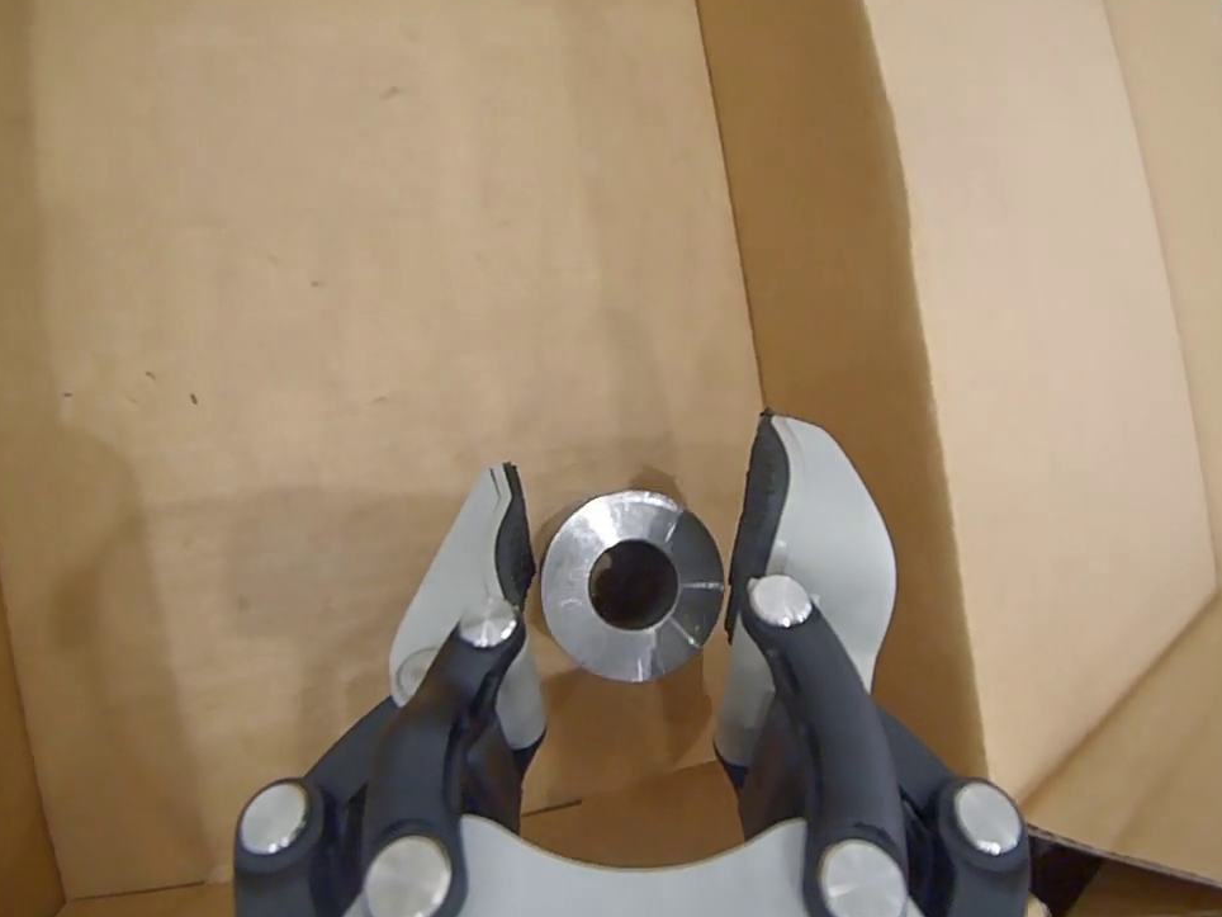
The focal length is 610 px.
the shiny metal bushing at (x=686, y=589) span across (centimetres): 3.6
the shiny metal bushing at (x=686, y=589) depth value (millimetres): 118
